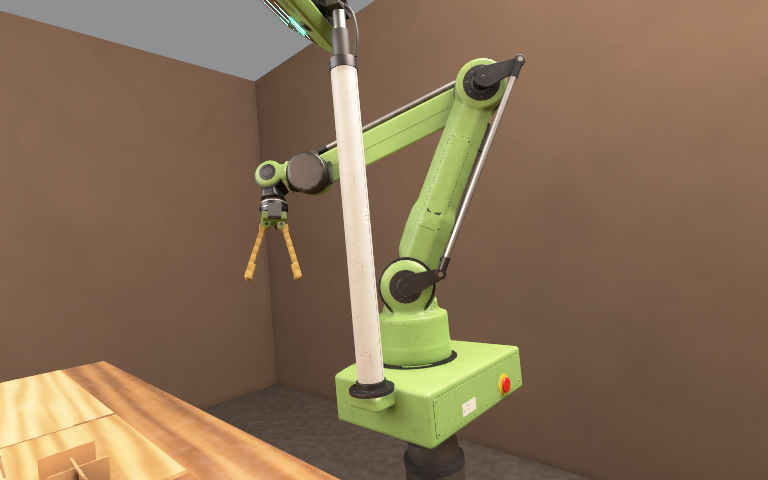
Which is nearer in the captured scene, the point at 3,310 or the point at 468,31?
the point at 468,31

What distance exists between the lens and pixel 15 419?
1.002 m

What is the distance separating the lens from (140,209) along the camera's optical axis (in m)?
2.855

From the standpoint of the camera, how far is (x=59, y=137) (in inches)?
100.39

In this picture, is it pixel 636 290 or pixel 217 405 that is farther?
pixel 217 405

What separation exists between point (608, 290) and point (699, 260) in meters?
0.338

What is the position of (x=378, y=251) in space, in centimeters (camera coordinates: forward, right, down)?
(263.7, -3.6, 7.6)

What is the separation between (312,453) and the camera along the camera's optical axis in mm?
2233

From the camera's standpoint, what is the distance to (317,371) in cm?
312.9

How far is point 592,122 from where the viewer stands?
1739 mm

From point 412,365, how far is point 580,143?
1389 millimetres

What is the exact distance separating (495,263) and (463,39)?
120.9 centimetres

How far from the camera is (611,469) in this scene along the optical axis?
5.698 feet

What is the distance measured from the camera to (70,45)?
2629 millimetres

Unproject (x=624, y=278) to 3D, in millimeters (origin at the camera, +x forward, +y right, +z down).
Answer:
(1677, 1005, 161)

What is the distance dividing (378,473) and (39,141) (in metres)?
2.784

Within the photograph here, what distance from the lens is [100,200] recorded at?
2.684 meters

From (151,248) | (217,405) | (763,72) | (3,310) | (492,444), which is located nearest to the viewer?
(763,72)

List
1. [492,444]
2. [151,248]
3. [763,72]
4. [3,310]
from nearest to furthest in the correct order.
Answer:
[763,72] < [492,444] < [3,310] < [151,248]

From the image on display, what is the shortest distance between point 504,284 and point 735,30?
4.302 feet

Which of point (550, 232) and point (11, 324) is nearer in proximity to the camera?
point (550, 232)

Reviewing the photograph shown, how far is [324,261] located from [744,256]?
235.5 cm

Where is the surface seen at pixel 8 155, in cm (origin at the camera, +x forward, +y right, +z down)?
(236.8, -221.6, -49.9)
